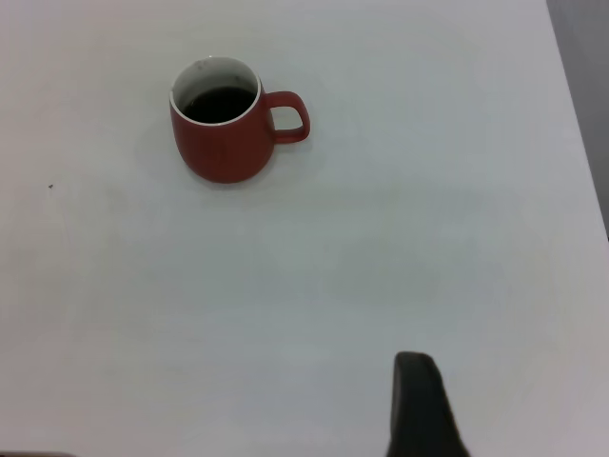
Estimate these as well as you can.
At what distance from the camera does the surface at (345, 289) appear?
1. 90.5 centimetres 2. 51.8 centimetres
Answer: 2. 51.8 centimetres
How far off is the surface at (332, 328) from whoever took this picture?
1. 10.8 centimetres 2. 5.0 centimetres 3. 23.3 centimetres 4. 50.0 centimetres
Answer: 4. 50.0 centimetres
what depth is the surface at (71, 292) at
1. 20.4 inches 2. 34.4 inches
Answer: 1. 20.4 inches
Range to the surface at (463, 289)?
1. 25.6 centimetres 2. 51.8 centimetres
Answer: 2. 51.8 centimetres
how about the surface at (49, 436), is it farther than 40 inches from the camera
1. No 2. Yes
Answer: 1. No
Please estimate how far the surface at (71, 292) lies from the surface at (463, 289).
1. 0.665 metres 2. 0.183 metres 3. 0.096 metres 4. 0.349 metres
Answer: 4. 0.349 metres
